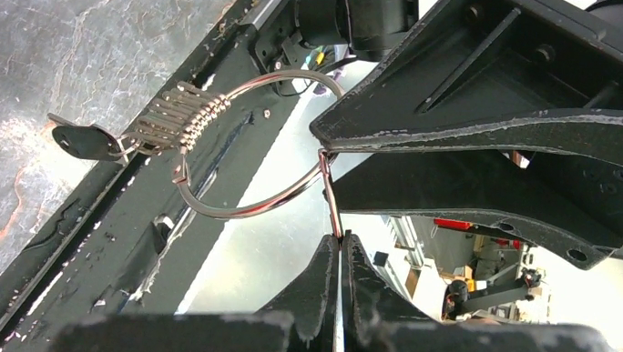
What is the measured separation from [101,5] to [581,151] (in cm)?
31.3

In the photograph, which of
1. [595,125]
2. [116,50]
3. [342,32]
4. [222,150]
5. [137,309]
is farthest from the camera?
[342,32]

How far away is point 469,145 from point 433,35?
4.5cm

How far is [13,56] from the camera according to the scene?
0.834 feet

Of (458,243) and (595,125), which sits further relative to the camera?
(458,243)

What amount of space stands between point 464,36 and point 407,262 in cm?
84.4

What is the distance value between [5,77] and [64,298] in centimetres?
15.3

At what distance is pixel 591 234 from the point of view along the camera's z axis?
0.151 meters

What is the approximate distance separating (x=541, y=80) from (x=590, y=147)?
3.0 cm

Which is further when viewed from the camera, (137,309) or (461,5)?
(137,309)

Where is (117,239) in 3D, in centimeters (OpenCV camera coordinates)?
(-15.2, 5.1, 32.2)

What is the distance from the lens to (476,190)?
0.547 feet

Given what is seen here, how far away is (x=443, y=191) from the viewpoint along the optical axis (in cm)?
16.8

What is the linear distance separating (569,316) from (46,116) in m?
5.162

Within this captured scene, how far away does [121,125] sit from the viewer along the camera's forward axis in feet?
1.030

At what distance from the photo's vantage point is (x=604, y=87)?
0.374ft

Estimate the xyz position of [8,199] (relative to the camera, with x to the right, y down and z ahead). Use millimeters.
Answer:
(-188, 15, 260)

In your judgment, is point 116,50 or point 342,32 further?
point 342,32

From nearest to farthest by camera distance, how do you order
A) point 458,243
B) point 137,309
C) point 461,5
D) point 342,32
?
point 461,5 → point 137,309 → point 342,32 → point 458,243

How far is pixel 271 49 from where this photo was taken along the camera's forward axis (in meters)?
0.440

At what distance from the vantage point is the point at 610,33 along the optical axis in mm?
116

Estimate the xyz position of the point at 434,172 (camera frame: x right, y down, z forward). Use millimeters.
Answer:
(56, -2, 174)

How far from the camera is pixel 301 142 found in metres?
0.511
